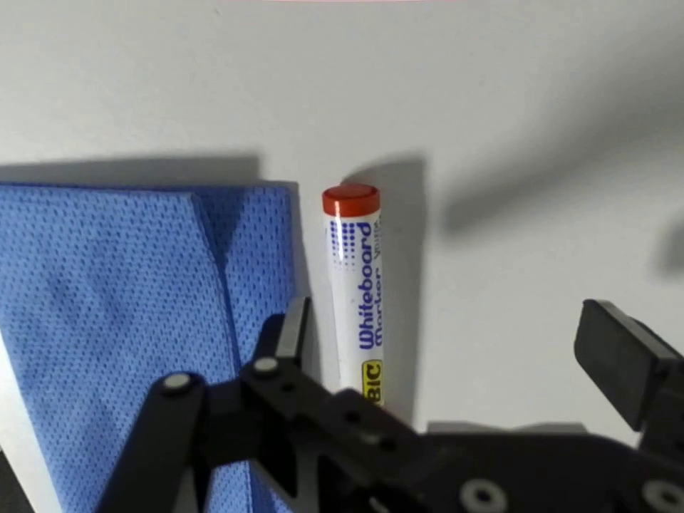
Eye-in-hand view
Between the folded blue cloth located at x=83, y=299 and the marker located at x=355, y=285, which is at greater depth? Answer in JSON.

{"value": "folded blue cloth"}

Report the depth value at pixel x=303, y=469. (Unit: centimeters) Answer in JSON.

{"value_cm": 9.9}

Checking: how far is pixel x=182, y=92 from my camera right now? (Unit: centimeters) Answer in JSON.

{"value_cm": 18.6}

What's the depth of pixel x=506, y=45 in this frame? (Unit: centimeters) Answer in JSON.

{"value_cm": 16.3}

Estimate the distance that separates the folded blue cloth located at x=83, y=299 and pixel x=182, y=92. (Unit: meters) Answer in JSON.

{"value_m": 0.096}

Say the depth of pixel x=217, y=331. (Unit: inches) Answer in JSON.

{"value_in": 8.5}

